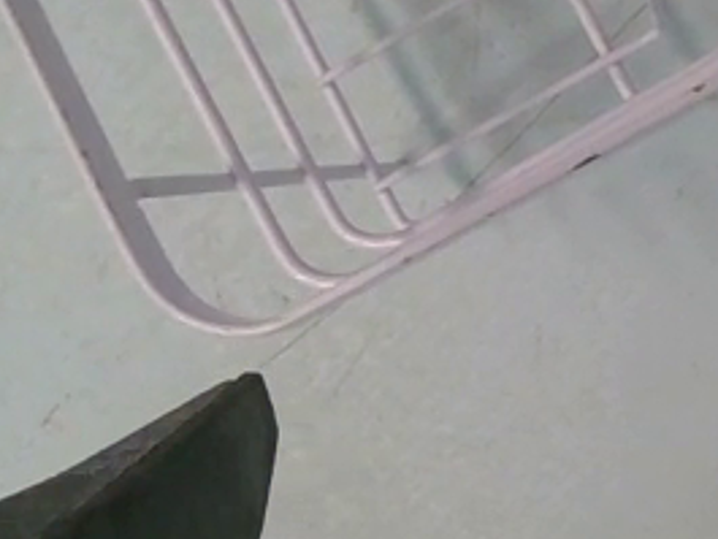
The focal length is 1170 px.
Identify whichever of pixel (23,296) and pixel (670,513) lies farther from the camera. Answer: Pixel (23,296)
Estimate, in the real 3D scene, the distance from pixel (529,264) to pixel (602,79). In cm, please. Answer: Approximately 5 cm
Estimate how far from the lens pixel (405,437) is. In cm, please. Answer: Approximately 31 cm
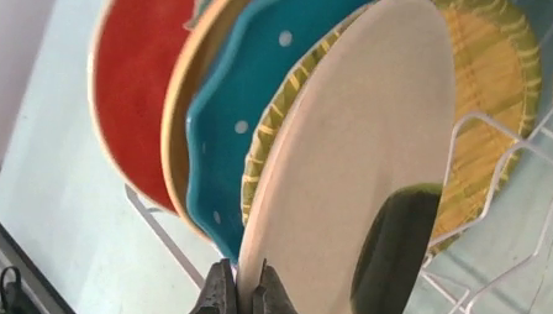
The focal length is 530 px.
Identify whichever of pixel (484,183) and pixel (195,78) lies farther from the camera. Answer: Pixel (484,183)
Estimate, in the real 3D scene, the distance from pixel (484,183) to pixel (495,50). In cm, please. Answer: Approximately 8 cm
Estimate how far from the lens pixel (233,220) is. In cm, please. Answer: Approximately 28 cm
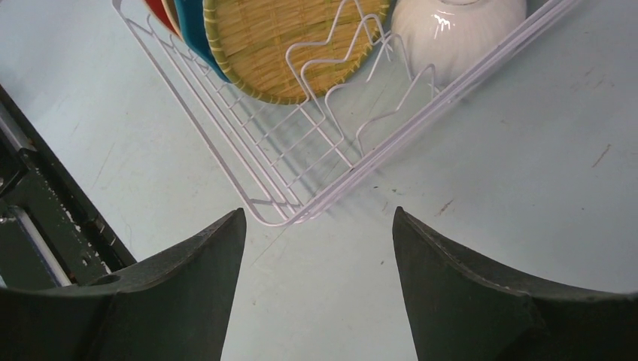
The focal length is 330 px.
Identify whichever of pixel (399,145) and pixel (411,217) lies farther from the camera. Answer: Pixel (399,145)
Estimate, in the real 3D scene, the distance from pixel (80,82) to pixel (220,332). In cm, please. Answer: Approximately 52 cm
Estimate how far from the lens pixel (211,64) is. In cm, please. Answer: Approximately 29 cm
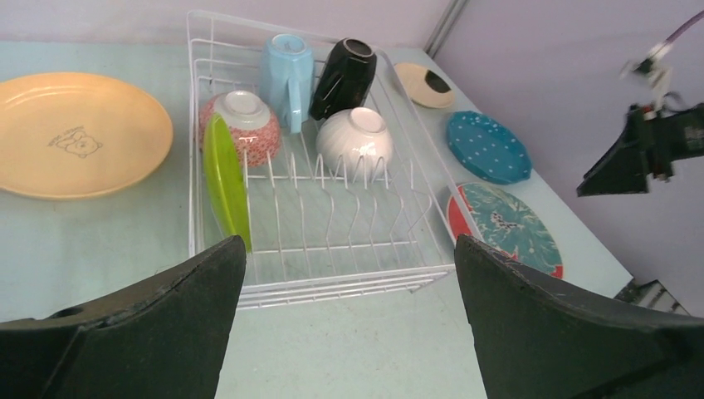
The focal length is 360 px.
Identify whichever of pixel (399,46) and pixel (258,109) lies farther from the camera. Answer: Pixel (399,46)
Estimate, in the real 3D scene, the distance from pixel (413,212) to pixel (85,327). In cm, please. Answer: Approximately 52 cm
Estimate how far from the lens pixel (499,184) is. In cm, please. Answer: Approximately 68 cm
